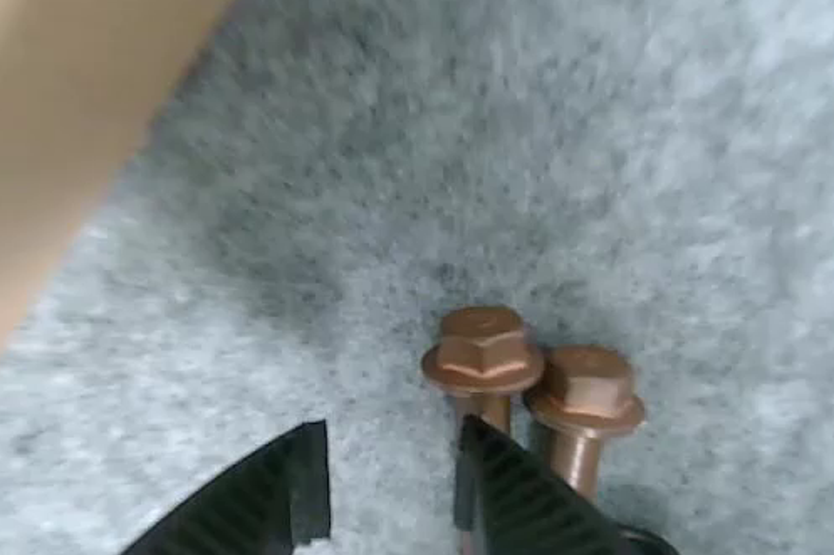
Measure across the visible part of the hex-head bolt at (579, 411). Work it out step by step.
Physical span ≈ 1.5 cm
Edges: (537, 384), (616, 435)
Apparent span = sqrt((616 - 537)^2 + (435 - 384)^2) = 94 px
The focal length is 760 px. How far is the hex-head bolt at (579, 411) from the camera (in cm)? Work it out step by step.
Depth = focal length * physical span / apparent span = 760 * 1.5 / 94 = 12.1 cm
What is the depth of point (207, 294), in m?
0.139
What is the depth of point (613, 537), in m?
0.096
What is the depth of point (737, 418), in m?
0.142
